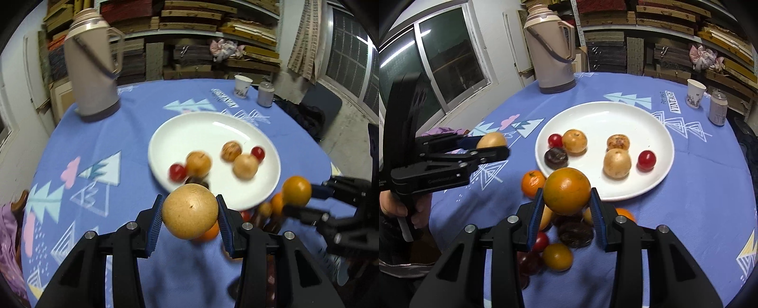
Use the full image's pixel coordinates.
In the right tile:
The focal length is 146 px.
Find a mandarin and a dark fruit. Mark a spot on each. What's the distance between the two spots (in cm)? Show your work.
Mandarin: pixel (533, 183), depth ≈ 20.8 cm
Dark fruit: pixel (556, 158), depth ≈ 23.9 cm
Offset across the image ≈ 4.9 cm
Depth offset = 23.9 - 20.8 = 3.1 cm
Distance = √(offset across the image² + depth offset²) = √(4.9² + 3.1²) = 5.8 cm
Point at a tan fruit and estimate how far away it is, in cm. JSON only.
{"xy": [491, 140], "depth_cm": 15.9}
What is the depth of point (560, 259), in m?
0.13
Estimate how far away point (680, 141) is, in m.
0.24
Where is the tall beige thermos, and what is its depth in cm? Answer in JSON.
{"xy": [553, 47], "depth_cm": 40.8}
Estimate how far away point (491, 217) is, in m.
0.21
